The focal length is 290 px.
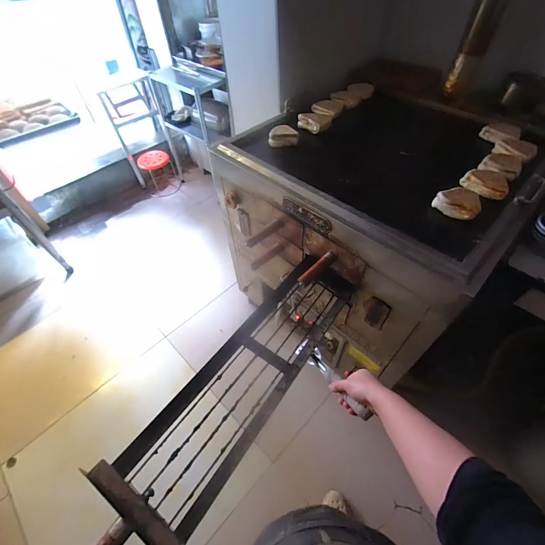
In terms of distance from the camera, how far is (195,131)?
2198 millimetres

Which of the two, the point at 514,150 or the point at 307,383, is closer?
the point at 514,150

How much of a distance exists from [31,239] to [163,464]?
6.458 feet

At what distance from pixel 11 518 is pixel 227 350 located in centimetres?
133.6

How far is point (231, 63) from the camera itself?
47.91 inches

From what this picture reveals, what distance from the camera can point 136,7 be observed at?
80.88 inches

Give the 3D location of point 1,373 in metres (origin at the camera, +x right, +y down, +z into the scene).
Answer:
(-1.390, 0.516, 1.495)

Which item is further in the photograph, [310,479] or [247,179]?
[310,479]

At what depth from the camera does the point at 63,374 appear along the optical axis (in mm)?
1508

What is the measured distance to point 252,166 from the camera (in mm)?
868

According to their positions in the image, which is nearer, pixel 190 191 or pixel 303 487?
pixel 303 487

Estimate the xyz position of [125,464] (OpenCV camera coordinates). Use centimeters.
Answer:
(-25.8, 33.8, 51.1)

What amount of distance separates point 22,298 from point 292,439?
6.657ft

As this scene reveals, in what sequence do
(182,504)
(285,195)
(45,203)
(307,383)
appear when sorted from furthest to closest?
(45,203) > (307,383) > (285,195) > (182,504)

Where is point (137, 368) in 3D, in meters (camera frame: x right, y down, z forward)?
(-0.699, 0.495, 1.507)

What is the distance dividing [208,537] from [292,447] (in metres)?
0.441

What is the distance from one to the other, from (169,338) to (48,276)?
1.170 m

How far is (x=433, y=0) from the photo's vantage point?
1.274 metres

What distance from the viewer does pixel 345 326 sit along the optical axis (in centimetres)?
98.9

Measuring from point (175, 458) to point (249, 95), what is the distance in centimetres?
136.9

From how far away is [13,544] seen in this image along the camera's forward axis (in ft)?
3.693

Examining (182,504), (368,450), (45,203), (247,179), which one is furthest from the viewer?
(45,203)

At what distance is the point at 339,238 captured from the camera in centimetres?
75.7
